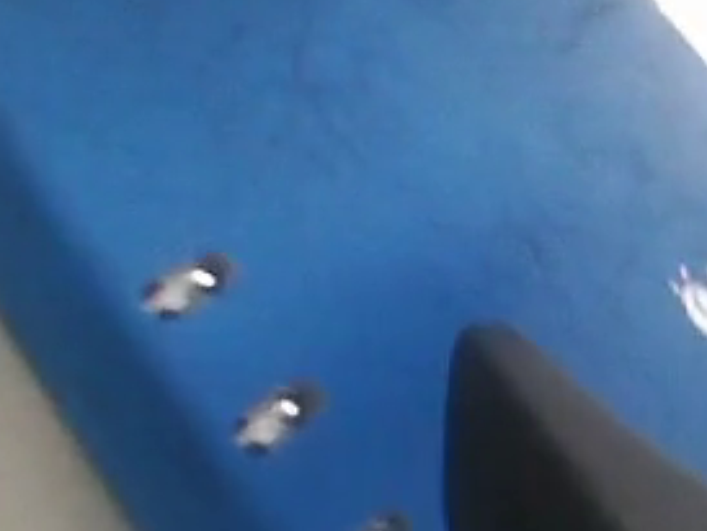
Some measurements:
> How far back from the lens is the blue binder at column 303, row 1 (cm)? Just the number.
17.4
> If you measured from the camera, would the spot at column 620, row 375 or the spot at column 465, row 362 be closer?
spot at column 465, row 362
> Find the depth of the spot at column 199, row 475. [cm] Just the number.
14.2
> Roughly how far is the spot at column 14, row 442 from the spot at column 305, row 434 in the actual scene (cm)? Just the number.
4.0
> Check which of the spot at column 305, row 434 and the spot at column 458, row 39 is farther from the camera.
spot at column 458, row 39
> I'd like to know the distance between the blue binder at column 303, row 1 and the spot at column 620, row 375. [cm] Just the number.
6.6
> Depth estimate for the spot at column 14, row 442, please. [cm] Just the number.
16.1
